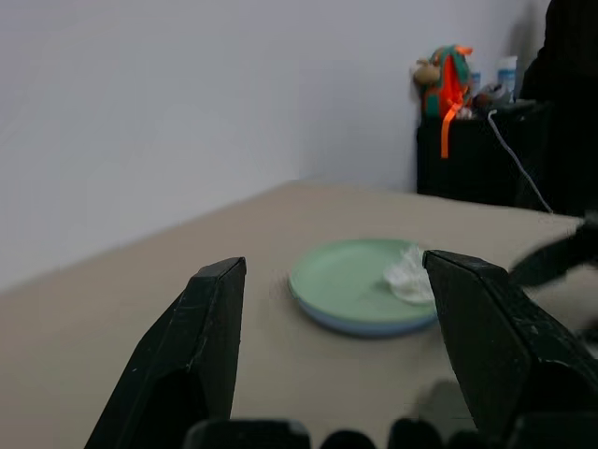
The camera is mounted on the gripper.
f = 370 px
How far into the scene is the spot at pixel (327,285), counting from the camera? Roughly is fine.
About 46 centimeters
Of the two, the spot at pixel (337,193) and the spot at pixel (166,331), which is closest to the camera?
The spot at pixel (166,331)
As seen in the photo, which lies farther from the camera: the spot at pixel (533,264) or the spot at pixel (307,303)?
The spot at pixel (307,303)
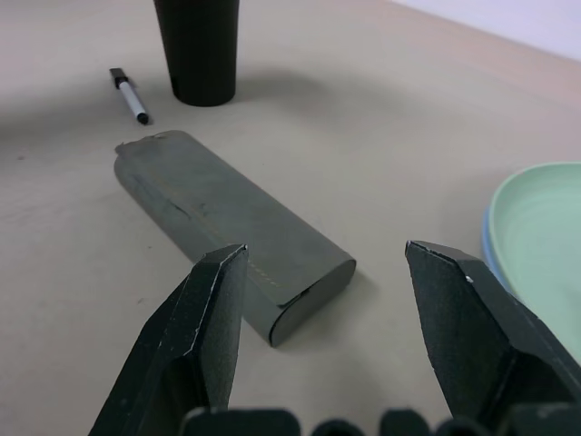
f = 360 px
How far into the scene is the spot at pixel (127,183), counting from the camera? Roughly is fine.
About 20 centimeters
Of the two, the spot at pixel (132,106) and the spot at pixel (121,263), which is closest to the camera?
The spot at pixel (121,263)
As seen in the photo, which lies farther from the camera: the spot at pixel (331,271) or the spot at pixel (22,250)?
The spot at pixel (22,250)
